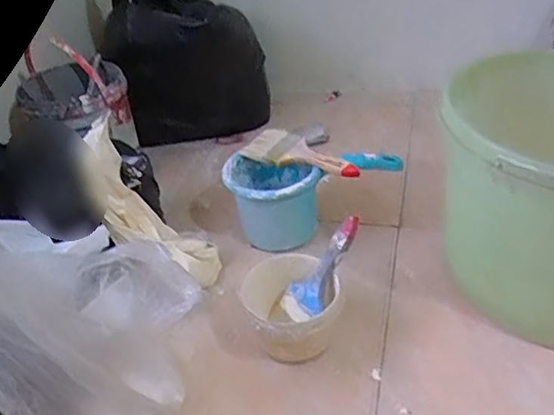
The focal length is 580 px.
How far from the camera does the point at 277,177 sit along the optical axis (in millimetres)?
957

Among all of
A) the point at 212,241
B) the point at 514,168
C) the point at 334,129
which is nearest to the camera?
the point at 514,168

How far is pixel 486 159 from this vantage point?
58.2cm

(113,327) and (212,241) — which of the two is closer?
(113,327)

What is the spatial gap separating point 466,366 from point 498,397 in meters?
0.050

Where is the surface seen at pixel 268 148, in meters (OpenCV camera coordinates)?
(-0.013, -0.090, 0.884)

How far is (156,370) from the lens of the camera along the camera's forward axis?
0.675 meters

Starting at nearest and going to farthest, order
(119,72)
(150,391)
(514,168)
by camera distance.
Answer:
(514,168)
(150,391)
(119,72)

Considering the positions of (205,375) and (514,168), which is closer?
(514,168)

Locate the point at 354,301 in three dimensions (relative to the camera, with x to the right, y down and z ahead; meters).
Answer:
(0.102, 0.123, 0.767)

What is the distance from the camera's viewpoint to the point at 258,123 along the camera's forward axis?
3.951 feet

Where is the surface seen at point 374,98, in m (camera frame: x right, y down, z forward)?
(0.205, -0.231, 1.234)

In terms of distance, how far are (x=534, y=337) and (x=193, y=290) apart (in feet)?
1.384

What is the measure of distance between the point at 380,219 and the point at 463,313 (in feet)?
0.918

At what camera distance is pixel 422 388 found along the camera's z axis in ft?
2.175

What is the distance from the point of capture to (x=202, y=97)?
1.176 meters

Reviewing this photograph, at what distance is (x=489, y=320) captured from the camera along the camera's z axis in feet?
2.367

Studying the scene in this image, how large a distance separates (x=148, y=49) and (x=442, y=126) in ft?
2.264

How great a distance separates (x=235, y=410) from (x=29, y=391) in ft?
0.770

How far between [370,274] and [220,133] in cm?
52.4

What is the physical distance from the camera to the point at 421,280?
79.4 centimetres

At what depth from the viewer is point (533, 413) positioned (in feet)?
2.048

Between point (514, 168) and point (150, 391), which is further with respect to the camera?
point (150, 391)
